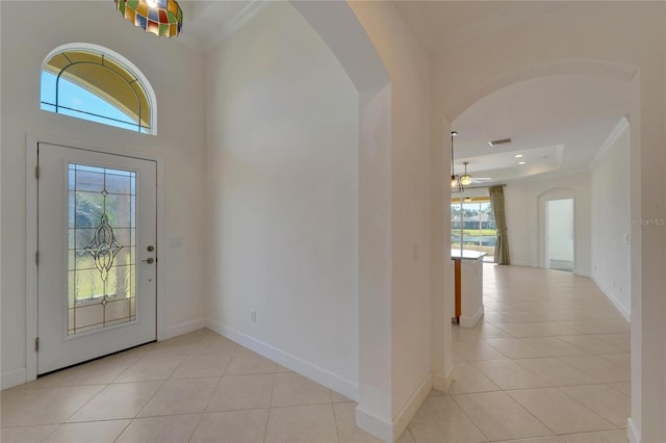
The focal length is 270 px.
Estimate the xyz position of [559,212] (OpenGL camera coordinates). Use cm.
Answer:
(683, 27, -823)

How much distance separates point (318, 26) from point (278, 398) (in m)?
2.64

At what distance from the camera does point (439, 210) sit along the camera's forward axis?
229 cm

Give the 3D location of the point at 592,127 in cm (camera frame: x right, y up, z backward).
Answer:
(402, 146, -422)

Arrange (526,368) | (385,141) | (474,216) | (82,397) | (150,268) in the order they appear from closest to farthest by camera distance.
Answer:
(385,141) → (82,397) → (526,368) → (150,268) → (474,216)

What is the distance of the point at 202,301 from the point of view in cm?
372

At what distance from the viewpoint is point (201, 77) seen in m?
3.77

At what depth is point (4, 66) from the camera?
92.9 inches

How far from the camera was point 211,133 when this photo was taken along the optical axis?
144 inches

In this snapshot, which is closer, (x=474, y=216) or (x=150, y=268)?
(x=150, y=268)

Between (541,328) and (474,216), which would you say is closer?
(541,328)

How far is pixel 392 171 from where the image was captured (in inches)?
69.2

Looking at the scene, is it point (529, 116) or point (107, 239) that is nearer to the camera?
point (107, 239)

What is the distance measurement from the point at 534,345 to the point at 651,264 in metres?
2.03

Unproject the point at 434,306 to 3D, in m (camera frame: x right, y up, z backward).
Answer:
(0.86, -0.72, -2.32)

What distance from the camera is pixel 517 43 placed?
197 centimetres

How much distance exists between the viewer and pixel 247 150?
3.14 m

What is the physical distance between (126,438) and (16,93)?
3.02 meters

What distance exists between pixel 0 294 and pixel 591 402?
4933 mm

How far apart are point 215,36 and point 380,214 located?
345cm

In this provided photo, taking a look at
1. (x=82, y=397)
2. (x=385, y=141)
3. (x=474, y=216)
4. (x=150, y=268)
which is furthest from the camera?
(x=474, y=216)

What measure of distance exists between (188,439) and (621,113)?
233 inches

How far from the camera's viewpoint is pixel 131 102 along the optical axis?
10.7 ft
